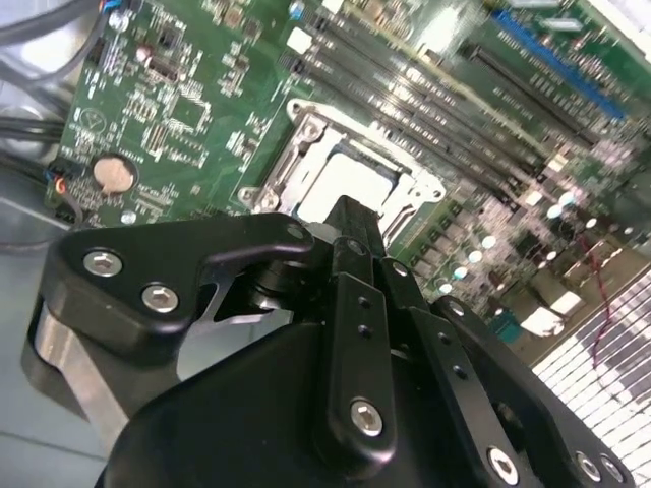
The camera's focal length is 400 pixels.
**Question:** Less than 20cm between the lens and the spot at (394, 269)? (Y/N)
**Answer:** Y

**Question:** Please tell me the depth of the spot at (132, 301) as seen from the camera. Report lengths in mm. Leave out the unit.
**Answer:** 69

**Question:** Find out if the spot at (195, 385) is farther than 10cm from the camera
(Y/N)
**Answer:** N

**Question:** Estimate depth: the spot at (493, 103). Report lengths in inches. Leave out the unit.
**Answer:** 8

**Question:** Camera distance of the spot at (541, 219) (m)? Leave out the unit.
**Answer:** 0.25

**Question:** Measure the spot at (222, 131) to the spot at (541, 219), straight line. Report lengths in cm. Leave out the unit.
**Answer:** 20

